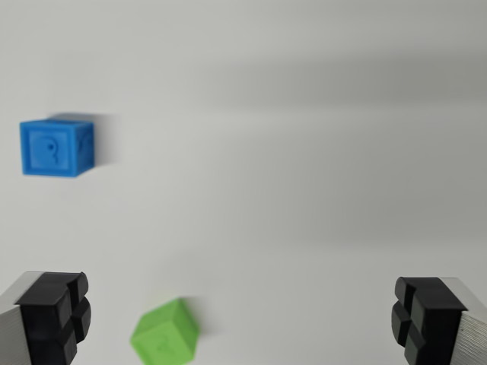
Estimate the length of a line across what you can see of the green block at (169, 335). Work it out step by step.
Physical span ~ 7.8 cm
Opposite edges: (137, 353), (196, 322)
Span in the image = sqrt((196 - 137)**2 + (353 - 322)**2) = 67 px
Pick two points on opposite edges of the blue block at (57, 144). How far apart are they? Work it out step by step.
Physical span ~ 5.8 cm
Opposite edges: (57, 119), (57, 176)
Span in the image = 176 - 119 = 57 px
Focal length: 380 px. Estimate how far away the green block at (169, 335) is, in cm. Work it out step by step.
Depth = focal length * physical span / span in the image = 380 * 7.8 / 67 = 44.2 cm
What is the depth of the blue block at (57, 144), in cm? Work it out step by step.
Depth = focal length * physical span / span in the image = 380 * 5.8 / 57 = 38.7 cm
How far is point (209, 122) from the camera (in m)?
0.432
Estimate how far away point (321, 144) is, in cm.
43.8
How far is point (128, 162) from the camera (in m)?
0.442
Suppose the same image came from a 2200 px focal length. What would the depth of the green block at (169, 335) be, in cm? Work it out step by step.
Depth = focal length * physical span / span in the image = 2200 * 7.8 / 67 = 256.1 cm
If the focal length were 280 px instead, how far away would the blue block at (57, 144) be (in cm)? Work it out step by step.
Depth = focal length * physical span / span in the image = 280 * 5.8 / 57 = 28.5 cm
